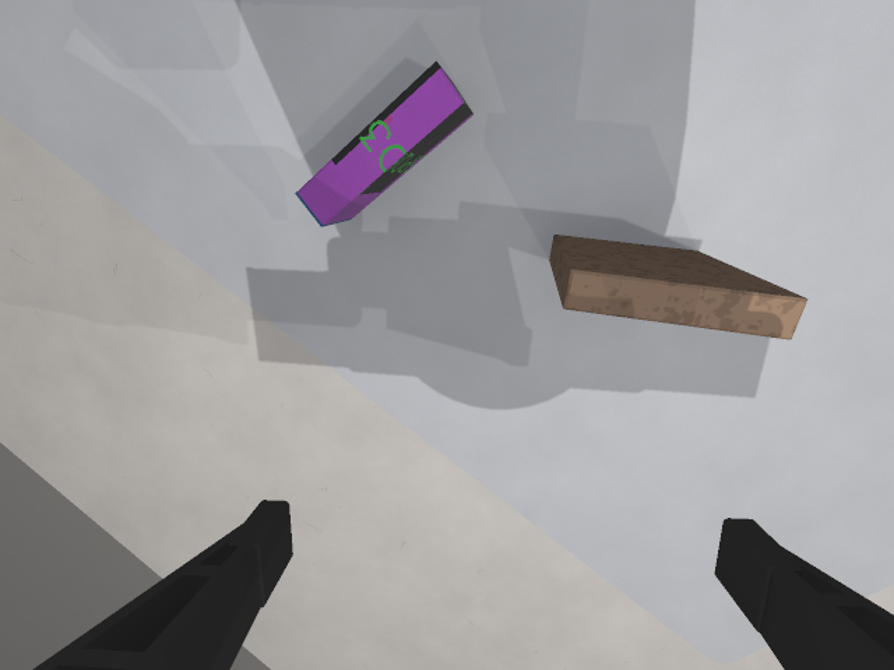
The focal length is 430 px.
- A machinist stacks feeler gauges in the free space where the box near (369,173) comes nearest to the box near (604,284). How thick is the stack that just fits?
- 6cm
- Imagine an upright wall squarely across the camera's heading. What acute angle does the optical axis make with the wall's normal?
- 68 deg
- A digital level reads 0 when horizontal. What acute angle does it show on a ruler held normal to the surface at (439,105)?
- 90 deg
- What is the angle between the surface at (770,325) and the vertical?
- 90 deg
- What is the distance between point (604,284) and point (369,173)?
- 10cm
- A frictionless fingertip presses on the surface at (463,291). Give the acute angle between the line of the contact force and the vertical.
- 0 deg
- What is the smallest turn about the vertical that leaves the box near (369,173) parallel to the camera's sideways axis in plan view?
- 37 deg
